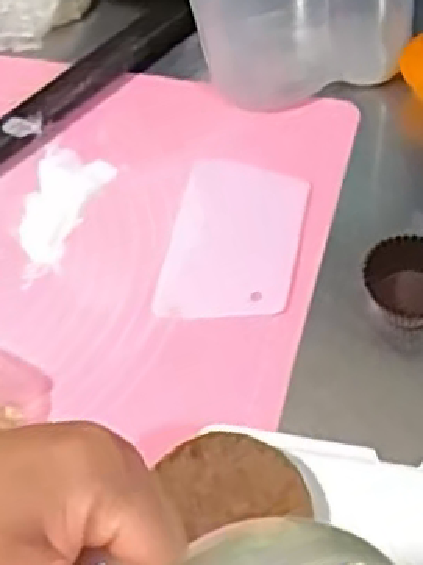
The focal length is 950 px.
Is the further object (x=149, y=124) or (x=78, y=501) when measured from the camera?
(x=149, y=124)

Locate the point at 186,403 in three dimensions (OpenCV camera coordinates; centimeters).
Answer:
(-1.5, 7.5, 60.1)

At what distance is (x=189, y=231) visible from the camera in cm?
65.4

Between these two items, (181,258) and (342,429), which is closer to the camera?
(342,429)

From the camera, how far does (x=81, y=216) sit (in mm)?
683

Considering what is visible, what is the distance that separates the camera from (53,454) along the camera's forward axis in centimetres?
29.5

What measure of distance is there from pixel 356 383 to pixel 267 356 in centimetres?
5.9

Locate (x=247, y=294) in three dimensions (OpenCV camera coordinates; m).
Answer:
(0.024, 0.007, 0.625)

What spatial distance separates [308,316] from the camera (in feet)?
2.019

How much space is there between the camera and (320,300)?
620 millimetres

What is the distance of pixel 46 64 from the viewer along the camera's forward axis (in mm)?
775

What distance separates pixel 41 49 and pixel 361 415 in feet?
1.345

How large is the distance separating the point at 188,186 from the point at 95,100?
0.406 ft

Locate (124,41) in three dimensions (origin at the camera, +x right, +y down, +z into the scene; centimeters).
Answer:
(-6.8, -18.8, 73.6)

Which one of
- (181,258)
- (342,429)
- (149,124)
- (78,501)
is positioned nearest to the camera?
(78,501)

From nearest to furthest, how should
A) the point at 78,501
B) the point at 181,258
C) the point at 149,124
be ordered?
the point at 78,501 < the point at 181,258 < the point at 149,124

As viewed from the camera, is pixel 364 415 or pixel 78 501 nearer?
pixel 78 501

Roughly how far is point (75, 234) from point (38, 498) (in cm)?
40.1

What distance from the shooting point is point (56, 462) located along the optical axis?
0.964ft

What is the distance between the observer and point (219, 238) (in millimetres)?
648

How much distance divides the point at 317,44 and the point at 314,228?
152 millimetres

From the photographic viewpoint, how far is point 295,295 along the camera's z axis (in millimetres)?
621

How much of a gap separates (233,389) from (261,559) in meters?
0.286
